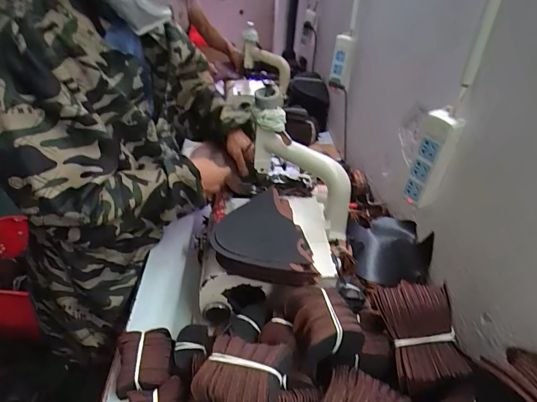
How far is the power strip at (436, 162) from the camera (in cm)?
64.4
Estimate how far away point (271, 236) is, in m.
0.56
